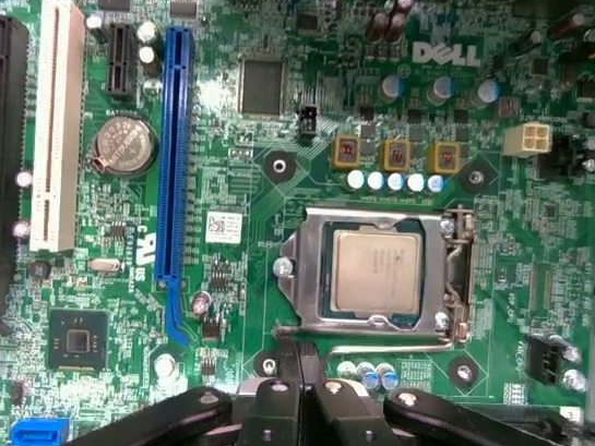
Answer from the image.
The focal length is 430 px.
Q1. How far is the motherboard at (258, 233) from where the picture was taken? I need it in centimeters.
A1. 16.2 cm

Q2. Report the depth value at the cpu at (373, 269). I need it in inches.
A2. 6.3 in

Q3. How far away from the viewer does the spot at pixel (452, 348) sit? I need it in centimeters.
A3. 16.9 cm

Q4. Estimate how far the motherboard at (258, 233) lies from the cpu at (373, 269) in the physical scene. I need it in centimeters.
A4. 4.5 cm

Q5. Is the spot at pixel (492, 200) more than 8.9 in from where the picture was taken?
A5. nope

